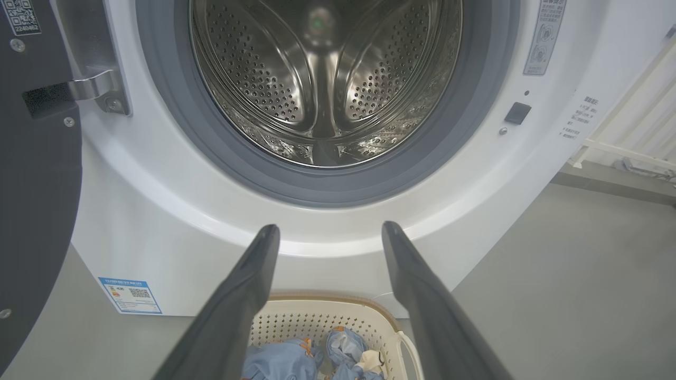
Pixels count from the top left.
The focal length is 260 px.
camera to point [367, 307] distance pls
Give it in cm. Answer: About 41.7 cm
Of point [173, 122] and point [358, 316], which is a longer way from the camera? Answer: Point [358, 316]
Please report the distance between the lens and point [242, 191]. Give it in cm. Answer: About 29.7 cm
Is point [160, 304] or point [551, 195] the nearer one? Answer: Point [160, 304]
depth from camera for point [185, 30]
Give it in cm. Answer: About 19.9 cm
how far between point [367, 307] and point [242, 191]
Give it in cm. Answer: About 27.6 cm
